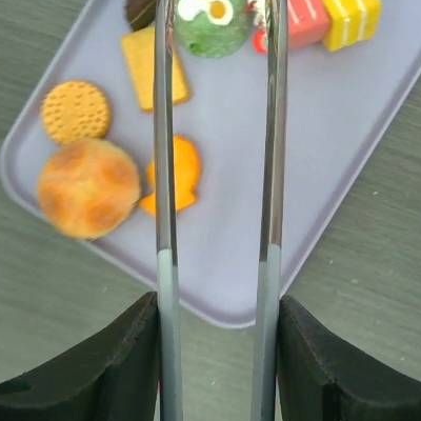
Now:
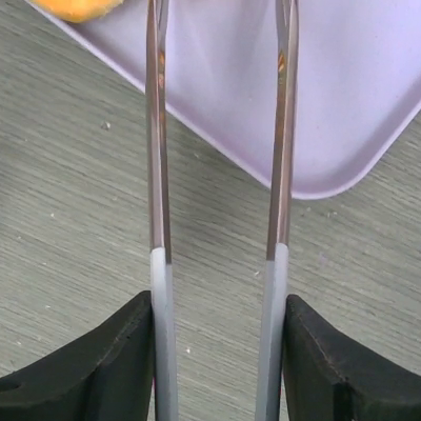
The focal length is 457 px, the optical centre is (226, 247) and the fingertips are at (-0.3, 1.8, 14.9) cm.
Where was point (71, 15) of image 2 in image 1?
[84, 236]
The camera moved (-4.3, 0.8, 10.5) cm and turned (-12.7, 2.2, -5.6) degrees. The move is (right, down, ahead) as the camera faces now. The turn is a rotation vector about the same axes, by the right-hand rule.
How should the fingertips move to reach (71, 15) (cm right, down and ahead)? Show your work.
In image 1: (84, 236)
Lens distortion: small
With the camera's turn undone = (84, 236) rotated by (12.7, -2.2, 5.6) degrees = (66, 116)
Parallax in y = 116 - 15 = 101 px
Pixels from centre = 116 - 247 = -131 px
Depth = (focal length * move down - pixels from centre * move ahead) / parallax = (457 * 0.8 - (-131) * 10.5) / 101 = (365.6 - (-1375.5)) / 101 = 1741.1 / 101 = 17.2 cm
Right of the camera = (x - centre x) * depth / focal length = (71 - 226) * 17.2 / 457 = -5.8 cm
Down from the camera = (y - centre y) * depth / focal length = (15 - 247) * 17.2 / 457 = -8.7 cm
Offset = (right, down, depth) - fingertips = (-5.8, -8.7, 17.2) - (-0.3, 1.8, 14.9) = (-5.5, -10.5, 2.3) cm
If I closed now, would that point be between the fingertips? no
